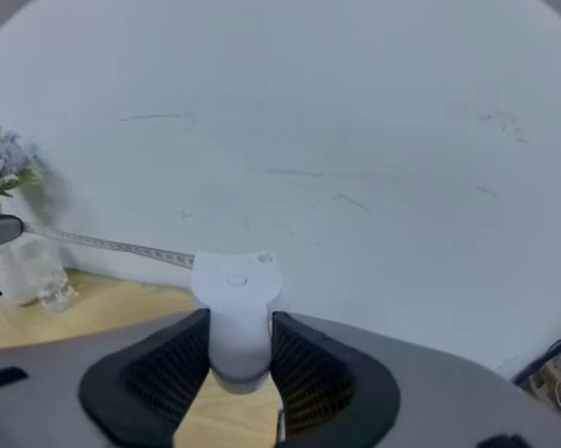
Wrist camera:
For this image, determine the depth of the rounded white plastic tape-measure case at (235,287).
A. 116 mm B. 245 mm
A
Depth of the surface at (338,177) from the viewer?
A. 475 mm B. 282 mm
B
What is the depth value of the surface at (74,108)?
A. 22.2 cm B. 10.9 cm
A
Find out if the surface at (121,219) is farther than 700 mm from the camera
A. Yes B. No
B
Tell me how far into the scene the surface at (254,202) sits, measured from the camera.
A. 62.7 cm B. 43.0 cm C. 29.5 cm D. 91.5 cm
C
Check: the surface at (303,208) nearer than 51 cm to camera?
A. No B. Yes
B
